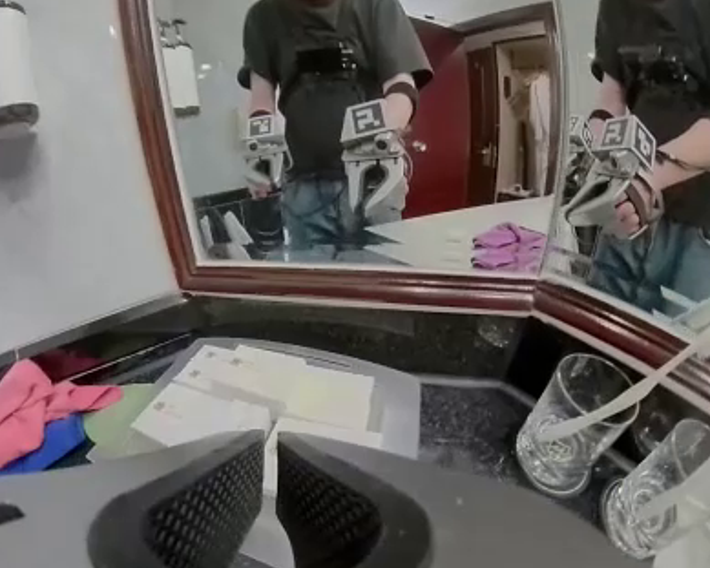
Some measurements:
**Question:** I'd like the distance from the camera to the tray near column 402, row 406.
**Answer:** around 9.5in

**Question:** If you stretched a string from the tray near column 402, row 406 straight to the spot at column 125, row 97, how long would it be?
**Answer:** around 15.8in

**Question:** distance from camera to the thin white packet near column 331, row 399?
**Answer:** around 8.9in

